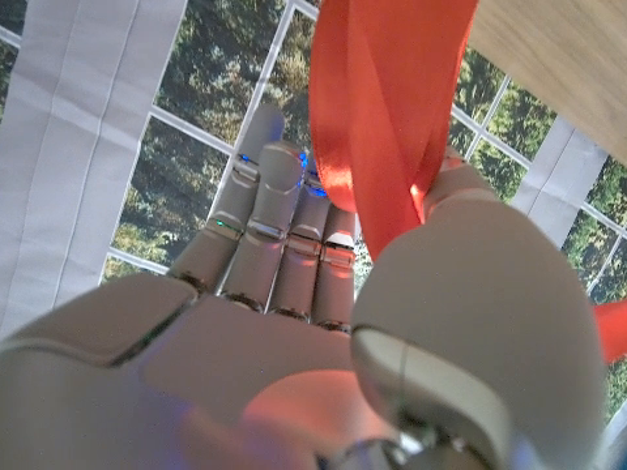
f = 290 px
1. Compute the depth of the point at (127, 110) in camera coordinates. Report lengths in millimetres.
I'd say 406 mm.
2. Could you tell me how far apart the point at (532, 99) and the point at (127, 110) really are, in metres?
About 0.607 m, straight-line.
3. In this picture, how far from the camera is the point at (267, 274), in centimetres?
10.7 cm.
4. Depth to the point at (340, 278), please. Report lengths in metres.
Roughly 0.115 m from the viewpoint.
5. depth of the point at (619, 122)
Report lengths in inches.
Roughly 15.7 in from the viewpoint.
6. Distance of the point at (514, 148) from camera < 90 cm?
yes
